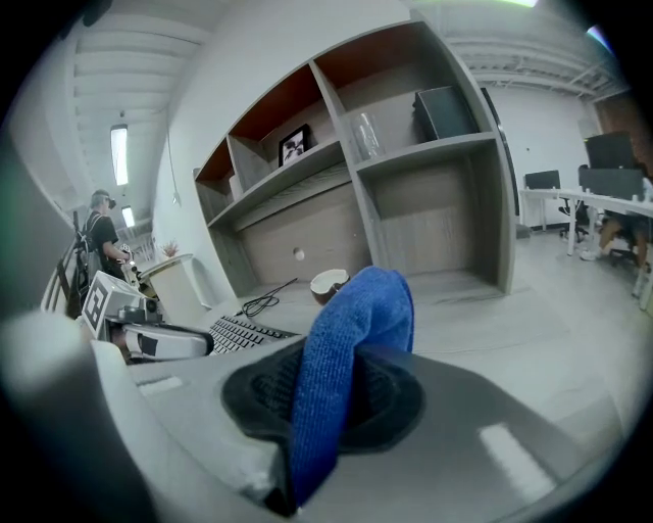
more distant of the point at (271, 132) / the cloth at (352, 338): The point at (271, 132)
depth of the point at (447, 218): 31.1 centimeters
distance from camera to the point at (237, 222): 62.4 centimeters
the point at (187, 295) depth value: 96.3 centimeters
straight-line distance the cloth at (352, 338) to the point at (187, 295): 146.0 centimeters
sensor-to-point at (238, 359) distance: 6.0 centimeters
